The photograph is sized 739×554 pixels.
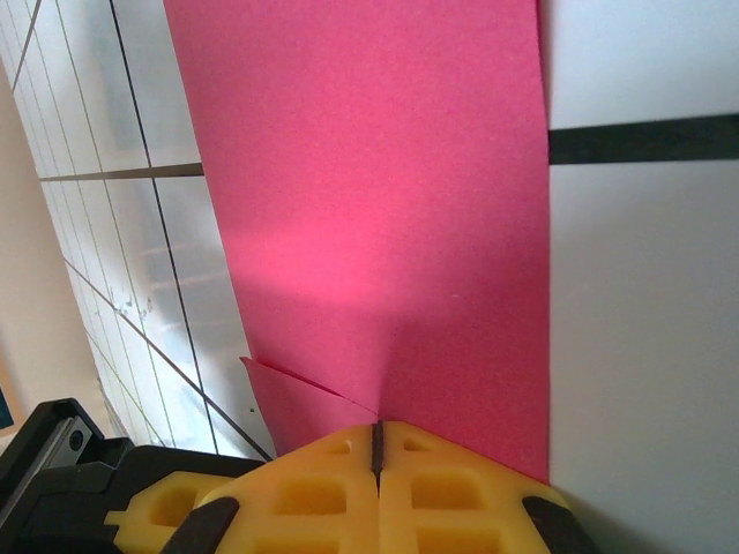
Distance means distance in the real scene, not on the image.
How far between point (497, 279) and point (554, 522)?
3.2 centimetres

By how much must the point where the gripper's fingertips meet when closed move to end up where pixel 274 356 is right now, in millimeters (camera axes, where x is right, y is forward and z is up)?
(-29, 37, 13)

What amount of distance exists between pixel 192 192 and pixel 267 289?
0.173 ft

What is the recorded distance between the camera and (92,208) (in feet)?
1.013

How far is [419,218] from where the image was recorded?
0.234 feet

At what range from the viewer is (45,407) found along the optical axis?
13.6 centimetres

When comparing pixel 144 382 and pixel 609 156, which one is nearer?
pixel 609 156

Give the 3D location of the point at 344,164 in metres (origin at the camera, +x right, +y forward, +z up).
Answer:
(-0.004, 0.082, 0.021)

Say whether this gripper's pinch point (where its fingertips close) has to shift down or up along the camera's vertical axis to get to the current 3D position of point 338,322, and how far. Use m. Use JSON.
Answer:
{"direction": "up", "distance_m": 0.026}

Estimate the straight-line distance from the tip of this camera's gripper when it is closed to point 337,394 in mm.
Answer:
19

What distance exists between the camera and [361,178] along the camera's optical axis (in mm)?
79

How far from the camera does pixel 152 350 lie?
27.5 cm

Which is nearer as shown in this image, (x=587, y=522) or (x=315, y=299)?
(x=587, y=522)

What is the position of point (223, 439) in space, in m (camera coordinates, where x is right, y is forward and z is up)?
(-0.065, 0.202, -0.070)

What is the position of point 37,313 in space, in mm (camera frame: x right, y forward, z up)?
(-450, 613, -43)

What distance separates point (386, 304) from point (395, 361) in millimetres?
11

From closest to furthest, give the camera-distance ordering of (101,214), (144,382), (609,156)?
(609,156) → (101,214) → (144,382)

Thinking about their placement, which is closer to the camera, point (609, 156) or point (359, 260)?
point (609, 156)

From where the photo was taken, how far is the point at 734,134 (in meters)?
0.039

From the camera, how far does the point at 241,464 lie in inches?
4.98

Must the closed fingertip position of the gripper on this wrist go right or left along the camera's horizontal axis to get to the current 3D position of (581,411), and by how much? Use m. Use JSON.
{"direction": "right", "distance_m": 0.025}

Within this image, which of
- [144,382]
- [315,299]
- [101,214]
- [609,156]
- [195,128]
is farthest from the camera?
[144,382]

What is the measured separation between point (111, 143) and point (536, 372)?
0.756 feet

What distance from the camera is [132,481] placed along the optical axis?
116mm

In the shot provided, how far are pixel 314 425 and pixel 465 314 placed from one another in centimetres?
6.7

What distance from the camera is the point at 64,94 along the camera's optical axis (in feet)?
0.924

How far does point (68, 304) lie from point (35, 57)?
402 millimetres
